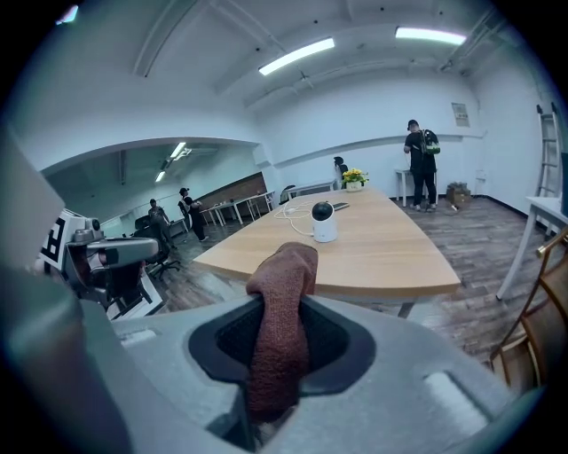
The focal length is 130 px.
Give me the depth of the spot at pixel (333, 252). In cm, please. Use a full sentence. The camera sees the spot at pixel (333, 252) at a depth of 32 centimetres.
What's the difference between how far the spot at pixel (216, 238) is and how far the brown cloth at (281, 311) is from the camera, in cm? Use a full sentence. The front-to-back separation from the brown cloth at (281, 311) back to the spot at pixel (216, 238) is 331 centimetres.
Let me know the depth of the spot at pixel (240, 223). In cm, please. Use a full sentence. The spot at pixel (240, 223) lies at roughly 431 centimetres from the camera.
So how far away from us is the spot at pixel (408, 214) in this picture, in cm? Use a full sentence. The z-distance from the camera to the spot at pixel (408, 214) is 185 centimetres.
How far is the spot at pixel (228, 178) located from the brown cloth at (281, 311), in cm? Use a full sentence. The brown cloth at (281, 311) lies at a distance from the spot at pixel (228, 178) of about 509 centimetres.
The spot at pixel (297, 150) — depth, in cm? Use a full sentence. Seen from the camera, the spot at pixel (297, 150) lies at a depth of 305 centimetres.
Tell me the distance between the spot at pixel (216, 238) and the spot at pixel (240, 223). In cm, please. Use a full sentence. The distance from the spot at pixel (216, 238) to the spot at pixel (240, 223) is 109 centimetres.
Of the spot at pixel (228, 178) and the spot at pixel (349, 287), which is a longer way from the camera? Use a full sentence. For the spot at pixel (228, 178) versus the spot at pixel (349, 287), the deeper object is the spot at pixel (228, 178).
